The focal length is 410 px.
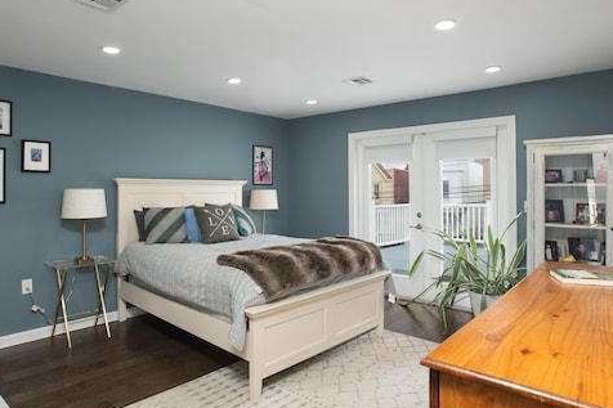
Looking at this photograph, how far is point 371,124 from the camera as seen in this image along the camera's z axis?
519cm

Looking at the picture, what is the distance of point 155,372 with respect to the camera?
2991 mm

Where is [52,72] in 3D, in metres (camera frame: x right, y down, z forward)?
(-2.25, -1.16, 3.53)

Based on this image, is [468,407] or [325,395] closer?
[468,407]

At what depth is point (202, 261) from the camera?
3.08 metres

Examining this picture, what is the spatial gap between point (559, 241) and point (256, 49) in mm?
3052

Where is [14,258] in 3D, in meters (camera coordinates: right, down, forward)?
(-2.47, 0.46, 3.43)

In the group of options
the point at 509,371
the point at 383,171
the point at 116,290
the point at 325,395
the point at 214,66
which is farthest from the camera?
the point at 383,171

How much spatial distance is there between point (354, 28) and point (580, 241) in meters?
2.70

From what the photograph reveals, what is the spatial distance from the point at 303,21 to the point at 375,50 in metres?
0.78

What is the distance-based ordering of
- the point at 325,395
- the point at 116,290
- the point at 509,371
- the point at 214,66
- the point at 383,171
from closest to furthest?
the point at 509,371, the point at 325,395, the point at 214,66, the point at 116,290, the point at 383,171

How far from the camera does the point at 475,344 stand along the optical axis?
110 cm

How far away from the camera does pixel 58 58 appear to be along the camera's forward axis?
3.15 metres

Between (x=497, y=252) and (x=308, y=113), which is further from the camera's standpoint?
(x=308, y=113)

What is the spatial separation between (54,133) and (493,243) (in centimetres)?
405

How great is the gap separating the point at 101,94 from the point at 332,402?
3427 millimetres

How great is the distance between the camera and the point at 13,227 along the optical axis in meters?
3.42

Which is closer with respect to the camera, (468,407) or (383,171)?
(468,407)

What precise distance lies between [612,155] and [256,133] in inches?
151

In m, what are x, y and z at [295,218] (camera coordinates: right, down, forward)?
(-0.17, 0.20, 6.02)

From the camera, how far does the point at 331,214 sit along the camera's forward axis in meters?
5.61

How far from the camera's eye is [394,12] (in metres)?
2.39

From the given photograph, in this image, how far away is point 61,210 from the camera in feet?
12.1
